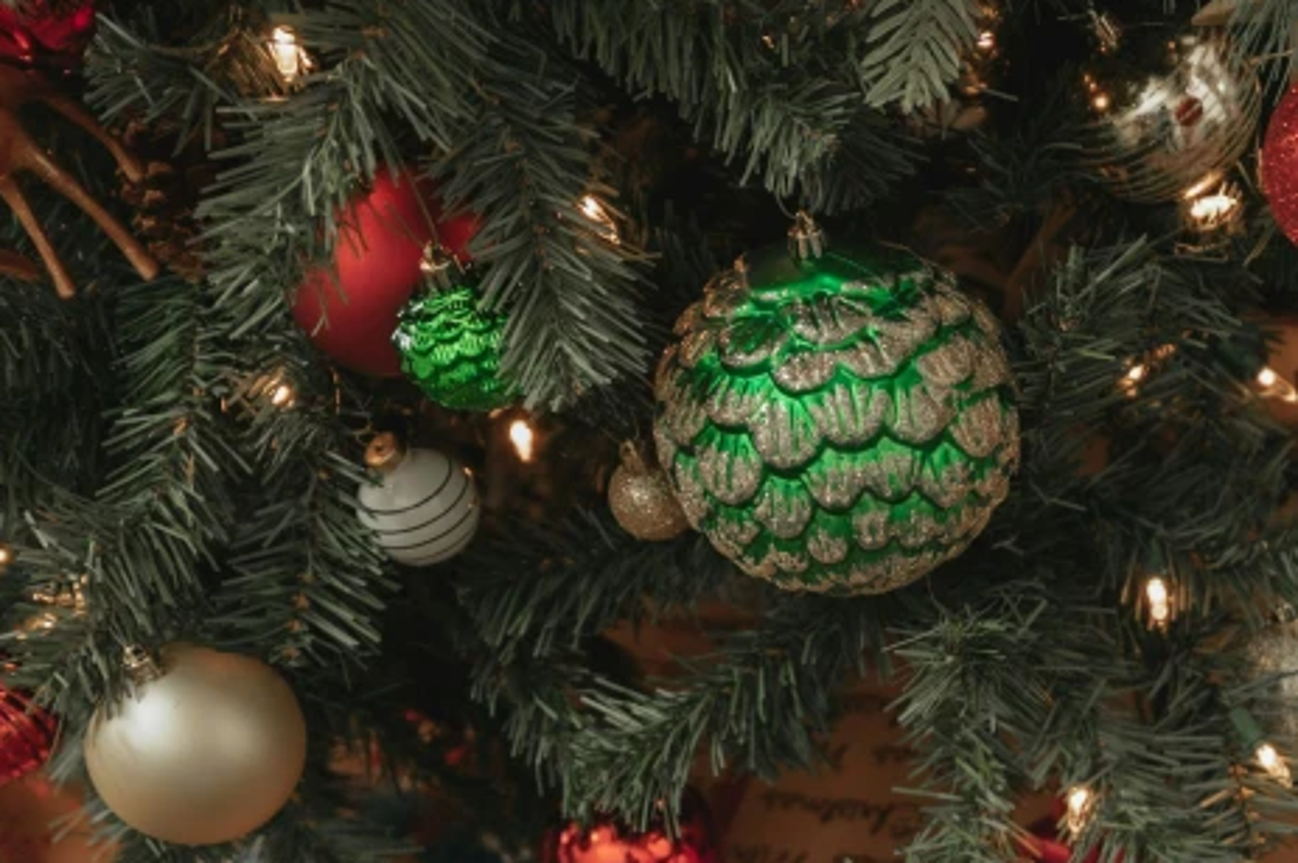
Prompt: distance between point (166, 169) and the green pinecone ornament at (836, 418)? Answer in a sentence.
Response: It's about 27.0 cm.

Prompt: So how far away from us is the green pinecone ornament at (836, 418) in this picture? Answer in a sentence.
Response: That's 103.1 cm.

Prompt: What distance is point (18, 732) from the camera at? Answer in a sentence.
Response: It's 119.3 cm away.

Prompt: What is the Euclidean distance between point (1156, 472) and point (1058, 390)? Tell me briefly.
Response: Looks like 9.1 cm.

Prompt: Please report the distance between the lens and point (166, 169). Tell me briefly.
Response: Close to 110.2 cm.

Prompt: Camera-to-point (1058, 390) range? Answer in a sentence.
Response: Point (1058, 390) sits about 110.0 cm away.

